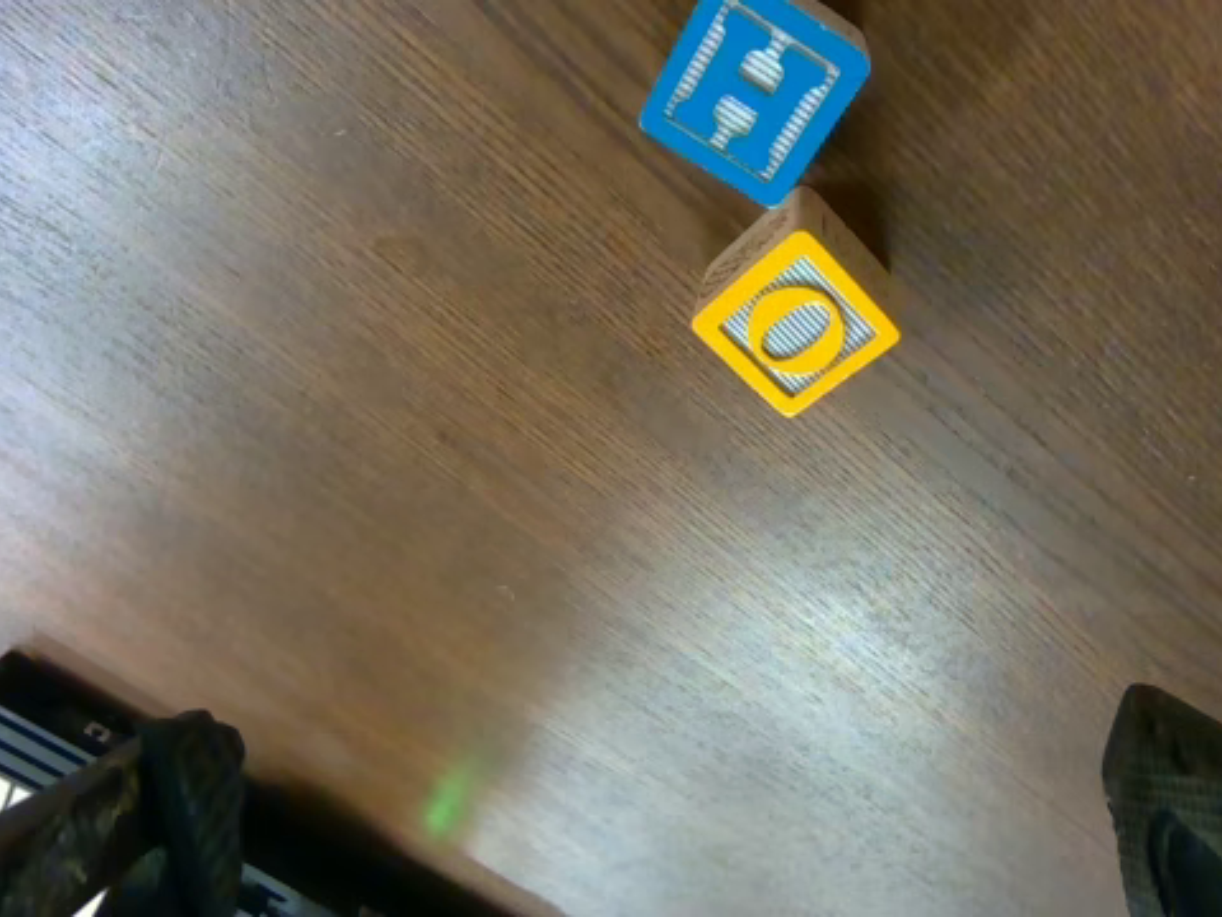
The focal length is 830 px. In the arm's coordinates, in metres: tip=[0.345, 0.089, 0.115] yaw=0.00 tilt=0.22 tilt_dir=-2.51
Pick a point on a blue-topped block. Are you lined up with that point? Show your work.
Blue-topped block: pixel (767, 67)
Spot straight below the gripper: (724, 381)
Offset right in the picture ≈ 0.004 m
Offset up in the picture ≈ 0.060 m
Picture right, in the arm's axes = (cos(yaw), sin(yaw)) = (cos(0.00), sin(0.00)) = (1.000, 0.000)
Picture up, in the arm's axes = (-sin(yaw), cos(yaw)) = (0.000, 1.000)
Move = offset right × picture right + offset up × picture up = 0.004 × (1.000, 0.000) + 0.060 × (0.000, 1.000) = (0.004, 0.060) m
Target = tip + move = (0.345, 0.089) + (0.004, 0.060) = (0.349, 0.149) m
Distance to move = √(0.004² + 0.060²) = 0.060 m
Lined up (within 0.02 m)? 0.060 ≥ 0.02, so no
